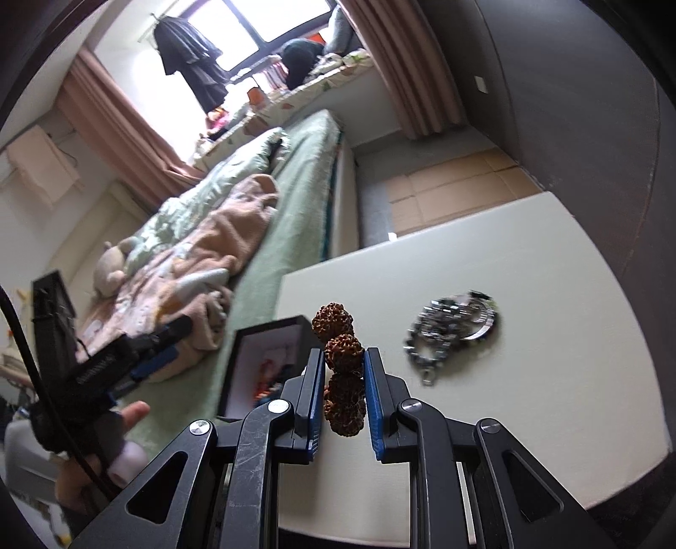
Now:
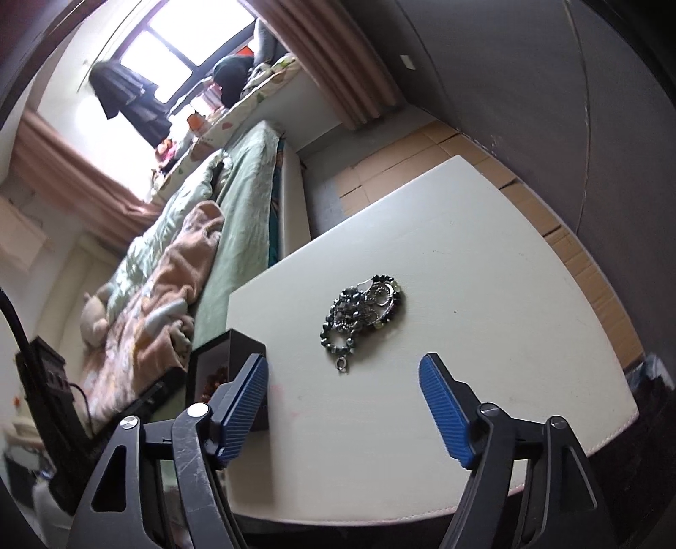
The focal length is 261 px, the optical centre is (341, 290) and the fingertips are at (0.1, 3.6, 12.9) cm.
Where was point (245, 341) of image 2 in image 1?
[309, 331]
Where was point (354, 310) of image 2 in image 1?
[450, 322]
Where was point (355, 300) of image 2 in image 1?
[453, 313]
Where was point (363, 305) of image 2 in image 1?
[460, 319]
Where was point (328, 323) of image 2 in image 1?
[415, 330]
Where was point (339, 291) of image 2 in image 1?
[430, 299]
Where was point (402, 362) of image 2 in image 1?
[493, 385]
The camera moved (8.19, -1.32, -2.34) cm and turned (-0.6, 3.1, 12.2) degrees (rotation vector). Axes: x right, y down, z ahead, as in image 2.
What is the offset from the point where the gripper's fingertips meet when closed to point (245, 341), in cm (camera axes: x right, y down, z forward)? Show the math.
Same point in image 1: (309, 331)
Lens distortion: too large to triangulate
Depth by eye ~ 29.8 cm
Right of the camera ~ -11.8 cm
Down from the camera ~ 6.2 cm
From the fingertips = (right, down, depth) - fingertips = (-11.8, 6.2, 29.8) - (0.1, 3.6, 12.9) = (-11.9, 2.6, 16.9) cm
Between the fingers? no
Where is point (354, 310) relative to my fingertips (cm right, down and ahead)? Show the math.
Same point in image 1: (450, 322)
Lens distortion: too large to triangulate
Depth by eye ~ 25.9 cm
Right of the camera = (x - centre x) * depth / focal length = (354 - 341) * 25.9 / 261 = 1.3 cm
Down from the camera = (y - centre y) * depth / focal length = (310 - 290) * 25.9 / 261 = 2.0 cm
From the fingertips = (right, down, depth) - fingertips = (1.3, 2.0, 25.9) - (0.1, 3.6, 12.9) = (1.2, -1.6, 13.0) cm
Between the fingers? no
